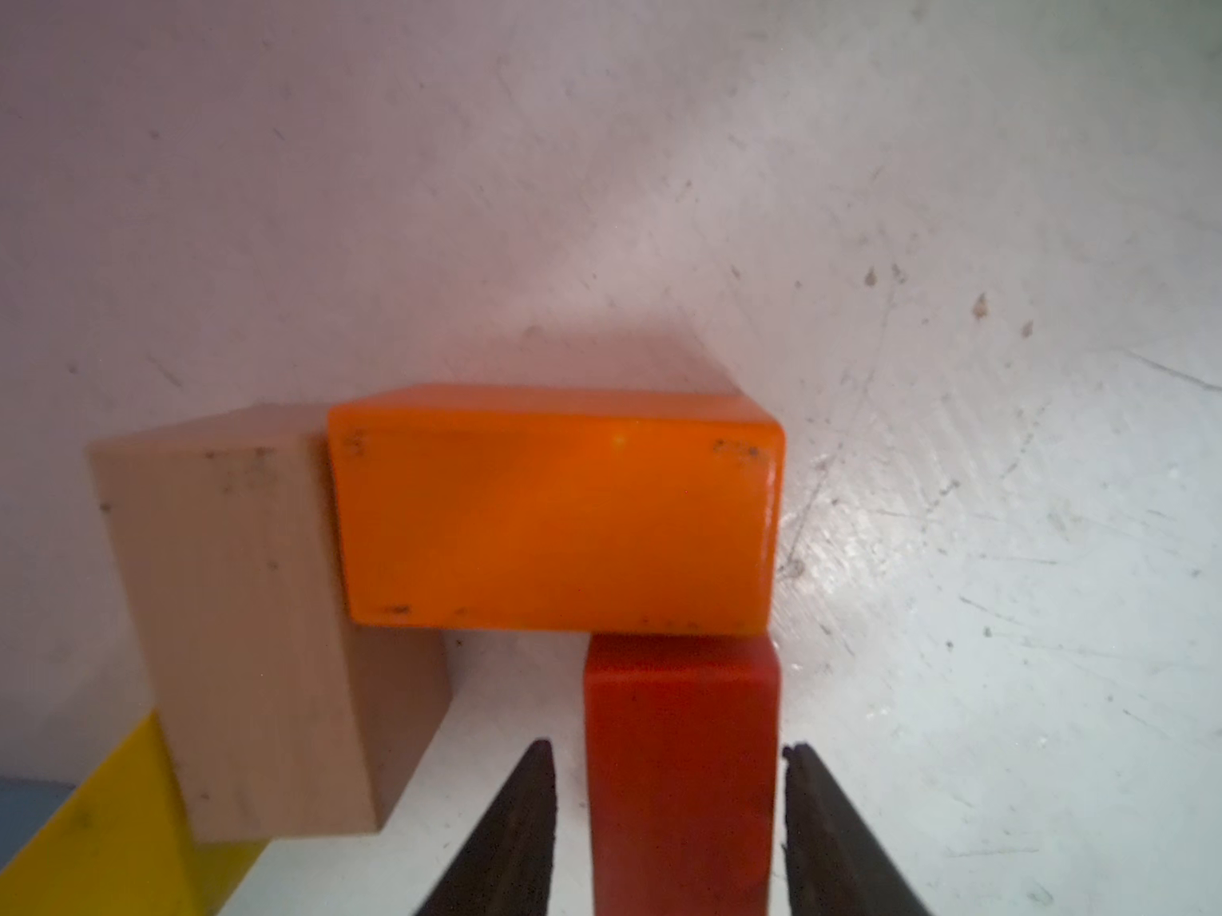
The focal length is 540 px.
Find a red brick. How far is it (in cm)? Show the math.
Location: (679, 795)
Endpoints: (588, 796), (775, 796)
Size in pixels = 775 - 588 = 187 px
True size: about 2.7 cm
Depth = focal length * true size / size in pixels = 540 * 2.7 / 187 = 7.8 cm
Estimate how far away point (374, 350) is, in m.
0.095
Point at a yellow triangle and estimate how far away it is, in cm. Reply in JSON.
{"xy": [110, 845], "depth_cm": 8.4}
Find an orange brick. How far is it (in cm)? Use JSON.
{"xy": [556, 513], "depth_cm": 7.2}
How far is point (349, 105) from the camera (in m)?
0.086
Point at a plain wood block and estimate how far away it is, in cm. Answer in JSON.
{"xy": [243, 597], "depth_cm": 7.5}
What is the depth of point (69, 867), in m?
0.085
